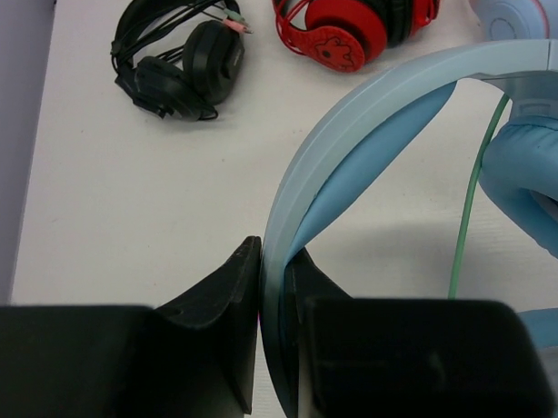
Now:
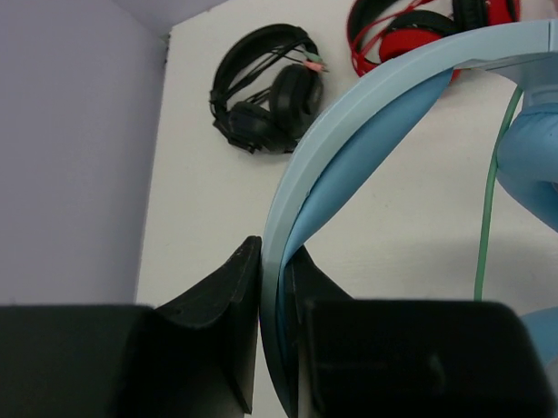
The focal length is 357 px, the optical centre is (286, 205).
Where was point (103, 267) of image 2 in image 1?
out of view
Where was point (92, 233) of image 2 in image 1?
out of view
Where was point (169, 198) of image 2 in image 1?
[59, 166]
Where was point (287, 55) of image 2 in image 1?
[205, 11]
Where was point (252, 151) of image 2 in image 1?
[162, 115]
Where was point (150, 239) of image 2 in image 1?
[34, 213]
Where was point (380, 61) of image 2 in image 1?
[306, 29]
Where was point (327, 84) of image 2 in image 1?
[249, 47]
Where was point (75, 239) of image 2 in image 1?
out of view
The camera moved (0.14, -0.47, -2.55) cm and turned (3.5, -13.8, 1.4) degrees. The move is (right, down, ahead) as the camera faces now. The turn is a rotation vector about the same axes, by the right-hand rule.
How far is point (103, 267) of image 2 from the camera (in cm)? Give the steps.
Match in image 1: out of view, so can't triangulate
Depth ≈ 53.5 cm
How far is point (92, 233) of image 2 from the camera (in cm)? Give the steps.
Match in image 1: out of view, so can't triangulate
Depth ≈ 52.7 cm
